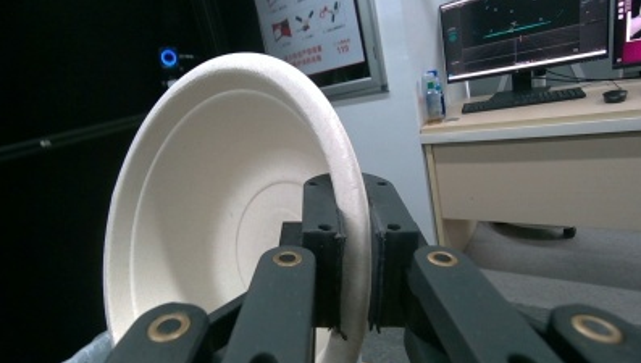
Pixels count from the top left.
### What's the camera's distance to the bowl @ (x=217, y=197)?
About 19.2 cm.

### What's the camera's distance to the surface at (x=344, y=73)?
About 150.2 cm.

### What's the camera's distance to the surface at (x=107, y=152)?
About 122.9 cm.

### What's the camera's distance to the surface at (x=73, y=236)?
About 115.9 cm.

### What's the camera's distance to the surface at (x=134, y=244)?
About 18.5 cm.

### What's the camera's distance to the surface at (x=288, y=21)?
About 154.1 cm.

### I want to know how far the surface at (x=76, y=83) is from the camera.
About 113.2 cm.

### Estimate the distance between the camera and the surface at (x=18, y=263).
About 104.6 cm.

